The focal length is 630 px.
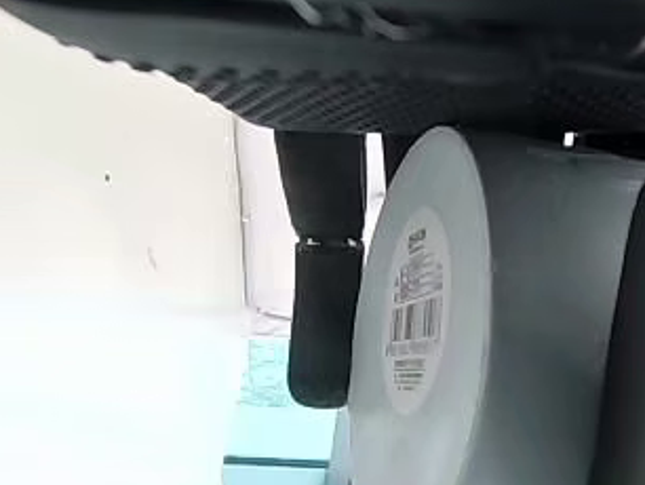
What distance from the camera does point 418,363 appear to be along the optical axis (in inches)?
3.33

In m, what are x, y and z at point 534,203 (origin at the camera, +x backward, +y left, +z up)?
(-0.072, -0.025, 0.005)

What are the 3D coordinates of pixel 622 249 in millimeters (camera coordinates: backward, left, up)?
(-69, -35, -1)

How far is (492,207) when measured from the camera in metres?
0.072

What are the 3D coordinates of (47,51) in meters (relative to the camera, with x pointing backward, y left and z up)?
(-0.301, 0.110, 0.078)

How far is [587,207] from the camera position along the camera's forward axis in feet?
0.238

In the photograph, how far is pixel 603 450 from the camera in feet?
0.211

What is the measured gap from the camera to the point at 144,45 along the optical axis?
0.224 feet

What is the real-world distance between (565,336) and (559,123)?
0.032 meters

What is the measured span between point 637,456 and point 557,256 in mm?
24

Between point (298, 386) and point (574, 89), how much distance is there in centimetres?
9.8

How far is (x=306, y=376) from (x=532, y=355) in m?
0.084

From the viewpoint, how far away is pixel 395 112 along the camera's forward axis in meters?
0.087

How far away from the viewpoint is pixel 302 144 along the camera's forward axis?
0.448 feet

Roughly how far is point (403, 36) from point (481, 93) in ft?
0.059

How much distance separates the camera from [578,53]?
2.29 inches

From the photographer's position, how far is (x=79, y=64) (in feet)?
1.093

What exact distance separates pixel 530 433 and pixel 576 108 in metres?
0.040
